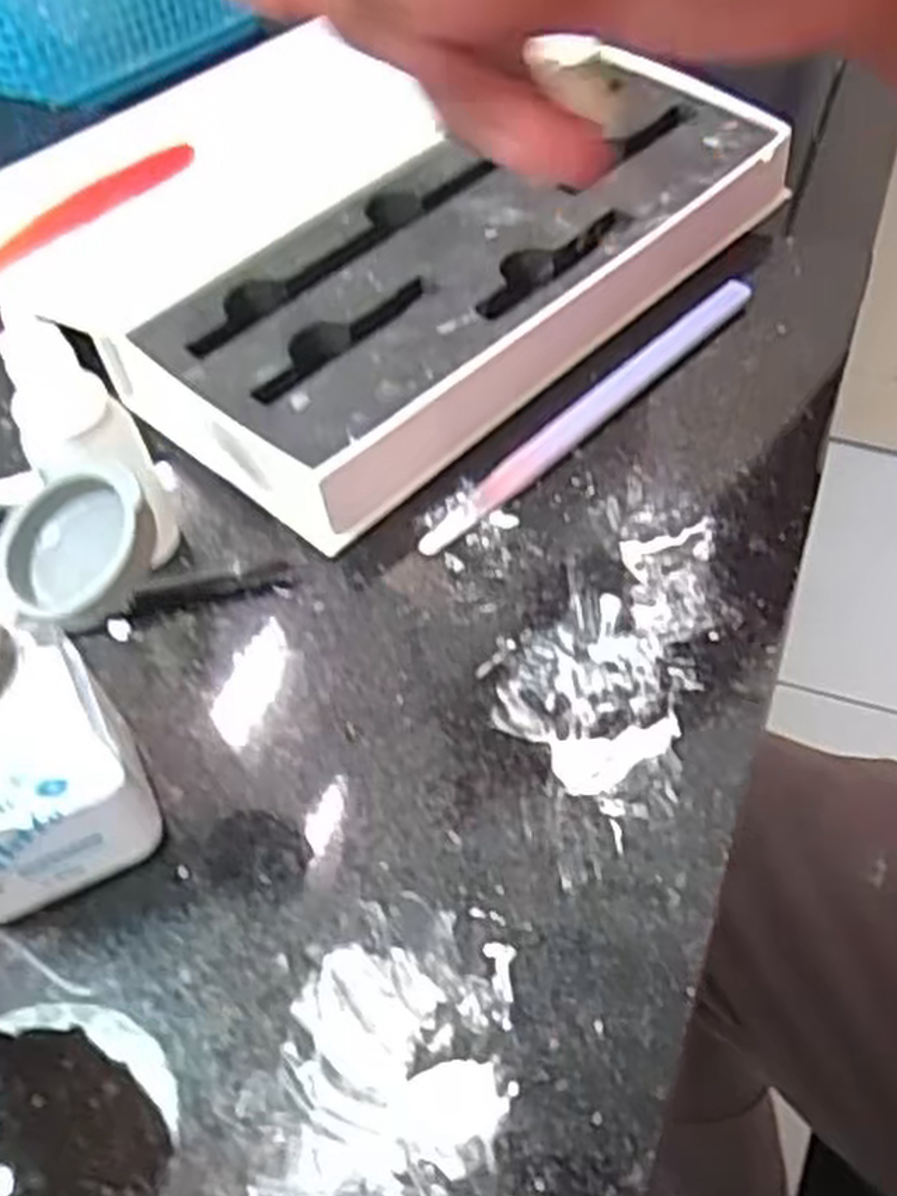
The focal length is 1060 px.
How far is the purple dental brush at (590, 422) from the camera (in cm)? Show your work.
Opposite edges: (421, 552), (748, 284)
Physical size parallel to the image plane ≈ 12.3 cm
Apparent size = √((748 - 421)² + (552 - 284)²) = 423 px
Depth = focal length · physical size / apparent size = 1060 · 12.3 / 423 = 30.8 cm
